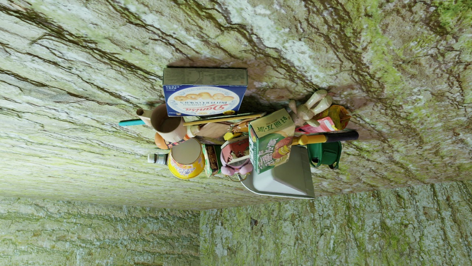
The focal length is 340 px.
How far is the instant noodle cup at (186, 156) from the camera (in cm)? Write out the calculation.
Opposite edges: (188, 139), (188, 179)
Actual size ≈ 14.0 cm
Size in the image = 179 - 139 = 40 px
Depth = focal length * actual size / size in the image = 340 * 14.0 / 40 = 119.0 cm
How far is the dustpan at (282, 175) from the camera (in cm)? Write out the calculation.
Opposite edges: (240, 182), (312, 181)
Actual size ≈ 27.1 cm
Size in the image = sqrt((312 - 240)^2 + (182 - 181)^2) = 72 px
Depth = focal length * actual size / size in the image = 340 * 27.1 / 72 = 128.0 cm
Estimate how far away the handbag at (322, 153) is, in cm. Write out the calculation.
Opposite edges: (307, 150), (341, 150)
Actual size ≈ 12.4 cm
Size in the image = 341 - 307 = 34 px
Depth = focal length * actual size / size in the image = 340 * 12.4 / 34 = 124.0 cm
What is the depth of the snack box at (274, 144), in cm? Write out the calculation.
Opposite edges: (284, 108), (257, 173)
Actual size ≈ 20.7 cm
Size in the image = sqrt((284 - 257)^2 + (173 - 108)^2) = 70 px
Depth = focal length * actual size / size in the image = 340 * 20.7 / 70 = 100.5 cm
